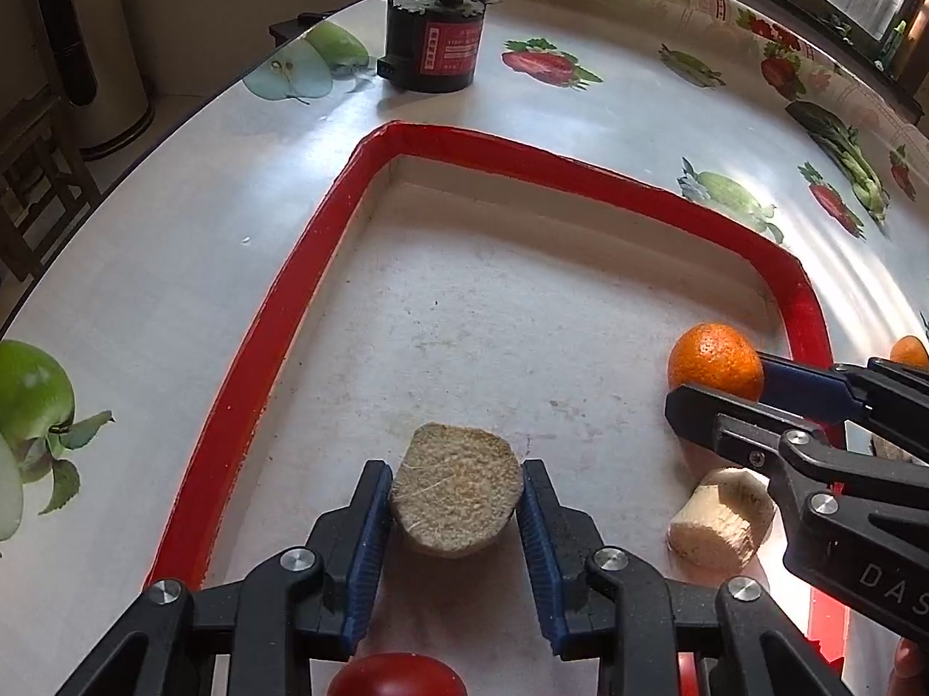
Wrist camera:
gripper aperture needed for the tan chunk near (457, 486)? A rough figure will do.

3 cm.

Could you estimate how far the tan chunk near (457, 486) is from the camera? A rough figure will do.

10 cm.

